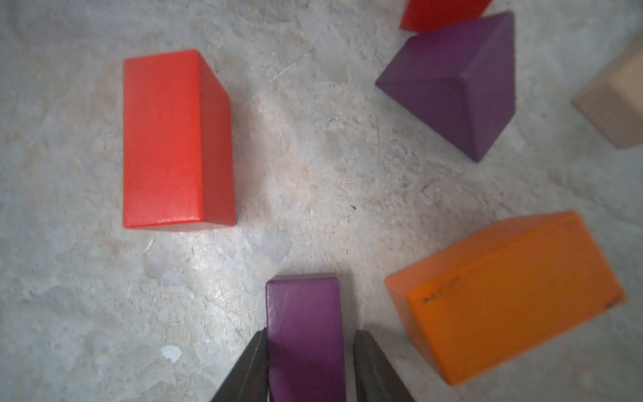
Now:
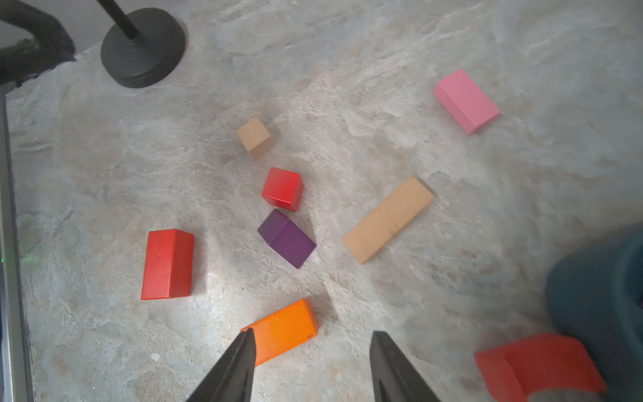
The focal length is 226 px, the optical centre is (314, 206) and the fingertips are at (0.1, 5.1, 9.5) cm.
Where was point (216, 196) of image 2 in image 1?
[271, 15]
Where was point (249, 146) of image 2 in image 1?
out of view
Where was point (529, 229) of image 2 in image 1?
out of view
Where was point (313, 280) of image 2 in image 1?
[513, 185]
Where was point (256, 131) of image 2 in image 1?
out of view
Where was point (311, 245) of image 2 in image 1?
[511, 109]
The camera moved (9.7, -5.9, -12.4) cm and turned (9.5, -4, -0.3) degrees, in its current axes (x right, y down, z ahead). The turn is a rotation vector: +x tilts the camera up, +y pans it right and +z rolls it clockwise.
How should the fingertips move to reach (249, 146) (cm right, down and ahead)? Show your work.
In image 1: out of view, so can't triangulate
Estimated depth ≈ 24.0 cm
Right of the camera ≈ -7.0 cm
Down from the camera ≈ -6.0 cm
Offset = (right, down, depth) - fingertips = (-7.0, -6.0, 24.0) - (0.1, 5.1, 9.5) = (-7.1, -11.1, 14.5) cm
Between the fingers? no
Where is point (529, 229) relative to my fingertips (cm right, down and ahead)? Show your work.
In image 1: out of view, so can't triangulate
Estimated depth ≈ 20.5 cm
Right of the camera ≈ 19.6 cm
Down from the camera ≈ 1.9 cm
Offset = (right, down, depth) - fingertips = (19.6, 1.9, 20.5) - (0.1, 5.1, 9.5) = (19.5, -3.2, 11.0) cm
Between the fingers? no
